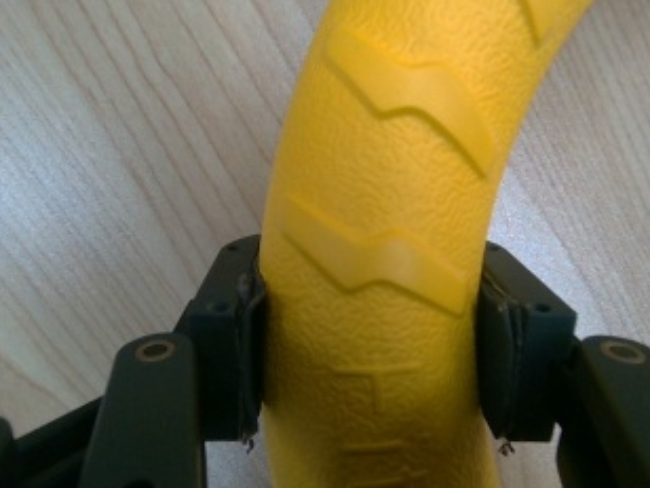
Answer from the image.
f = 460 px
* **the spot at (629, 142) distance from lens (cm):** 11
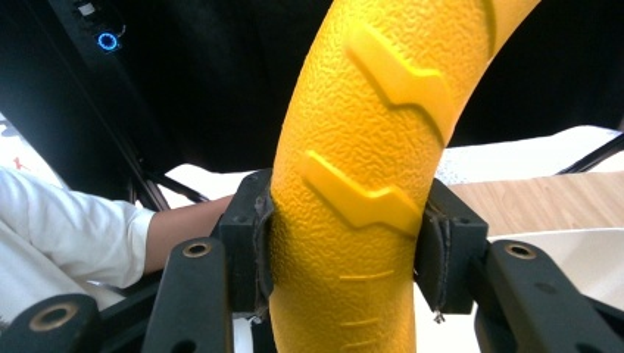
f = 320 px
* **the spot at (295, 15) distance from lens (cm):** 104
